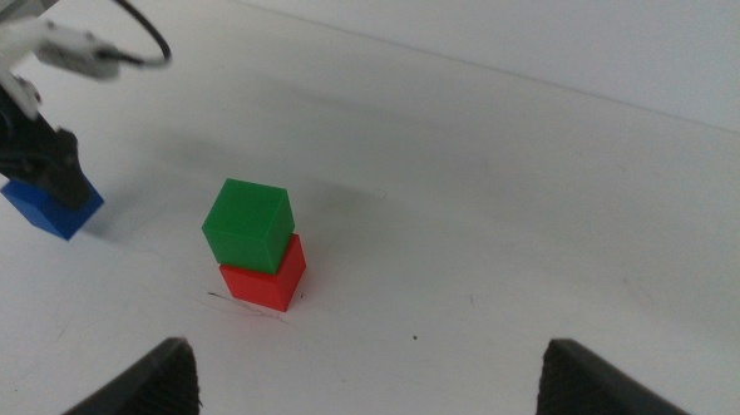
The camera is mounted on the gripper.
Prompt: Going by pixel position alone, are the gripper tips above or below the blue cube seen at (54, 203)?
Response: The gripper tips appear below the blue cube seen at (54, 203) in the image.

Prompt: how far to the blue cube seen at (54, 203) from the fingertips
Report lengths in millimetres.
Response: Around 437 mm to the blue cube seen at (54, 203).

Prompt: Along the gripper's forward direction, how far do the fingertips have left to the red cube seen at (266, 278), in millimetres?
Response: The red cube seen at (266, 278) is 303 mm ahead.

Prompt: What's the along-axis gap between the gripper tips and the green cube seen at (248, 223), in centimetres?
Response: About 28.5 cm along the axis.

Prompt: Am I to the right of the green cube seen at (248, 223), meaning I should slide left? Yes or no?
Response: yes

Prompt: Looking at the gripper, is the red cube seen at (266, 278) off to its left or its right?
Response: left

